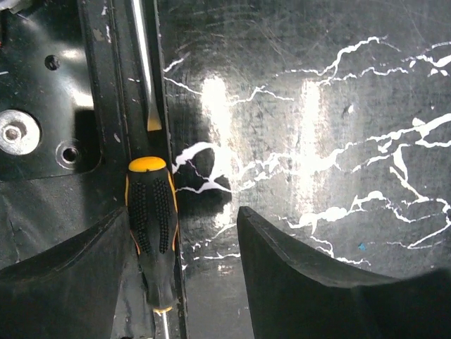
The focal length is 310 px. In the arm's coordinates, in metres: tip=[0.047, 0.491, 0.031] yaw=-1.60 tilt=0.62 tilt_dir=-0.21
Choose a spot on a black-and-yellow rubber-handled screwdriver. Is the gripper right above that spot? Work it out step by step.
Black-and-yellow rubber-handled screwdriver: pixel (151, 215)
Spot straight below the gripper: (179, 203)
Error right in the picture ≈ -0.015 m
Error up in the picture ≈ 0.000 m
Picture right, in the arm's axes = (cos(yaw), sin(yaw)) = (cos(-1.60), sin(-1.60)) = (-0.029, -1.000)
Picture up, in the arm's axes = (-sin(yaw), cos(yaw)) = (1.000, -0.029)
Move = error right × picture right + error up × picture up = -0.015 × (-0.029, -1.000) + 0.000 × (1.000, -0.029) = (0.000, 0.015) m
Target = tip + move = (0.047, 0.491) + (0.000, 0.015) = (0.047, 0.506) m
Length of the move = √(0.000² + 0.015²) = 0.015 m
Lined up (within 0.02 m)? 0.015 < 0.02, so yes
